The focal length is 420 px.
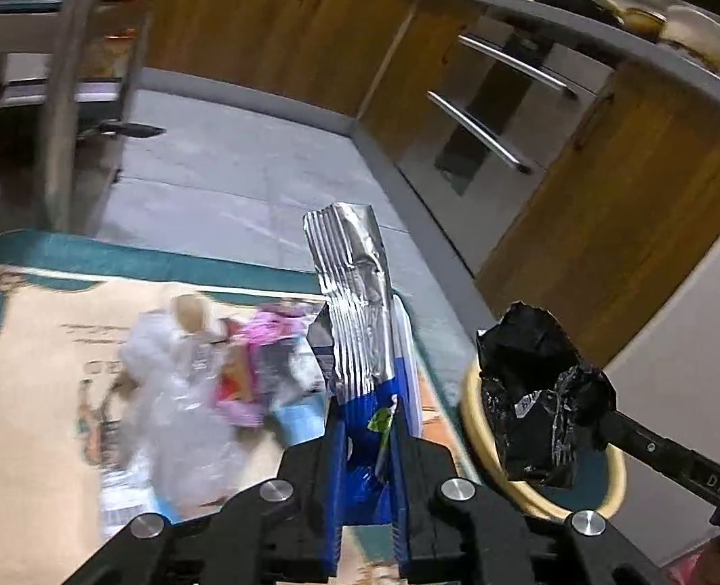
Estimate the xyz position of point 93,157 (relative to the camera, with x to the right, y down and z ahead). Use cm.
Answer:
(-54.8, -28.4, 70.0)

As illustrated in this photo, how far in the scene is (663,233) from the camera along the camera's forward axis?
56.2 centimetres

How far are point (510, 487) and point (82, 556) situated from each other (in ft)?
1.171

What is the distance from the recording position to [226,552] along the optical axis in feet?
0.192

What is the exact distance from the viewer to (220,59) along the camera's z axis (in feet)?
4.495

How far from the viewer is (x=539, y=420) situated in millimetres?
206

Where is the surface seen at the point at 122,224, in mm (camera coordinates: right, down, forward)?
(-497, -148, 765)

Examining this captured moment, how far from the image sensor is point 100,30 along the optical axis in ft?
1.011

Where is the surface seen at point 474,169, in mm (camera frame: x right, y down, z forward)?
(296, -323, 1027)

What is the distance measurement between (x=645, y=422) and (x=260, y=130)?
4.806 ft

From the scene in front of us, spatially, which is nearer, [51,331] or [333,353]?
[333,353]

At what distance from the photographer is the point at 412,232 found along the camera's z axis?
125.8 cm

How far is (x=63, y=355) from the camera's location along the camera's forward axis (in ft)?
0.922

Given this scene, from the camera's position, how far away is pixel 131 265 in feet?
1.261

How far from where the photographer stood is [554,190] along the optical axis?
0.788 m

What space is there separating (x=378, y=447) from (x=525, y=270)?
81.4cm

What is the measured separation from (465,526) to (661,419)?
1.811 feet

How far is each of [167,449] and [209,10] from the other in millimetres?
1579

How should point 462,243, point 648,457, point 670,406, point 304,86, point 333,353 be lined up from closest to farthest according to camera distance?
point 333,353
point 648,457
point 670,406
point 462,243
point 304,86

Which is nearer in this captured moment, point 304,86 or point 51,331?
point 51,331

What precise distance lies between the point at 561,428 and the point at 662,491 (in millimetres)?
412

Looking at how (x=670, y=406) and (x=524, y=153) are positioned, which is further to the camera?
(x=524, y=153)

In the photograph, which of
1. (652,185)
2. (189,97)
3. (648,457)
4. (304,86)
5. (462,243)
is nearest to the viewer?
(648,457)
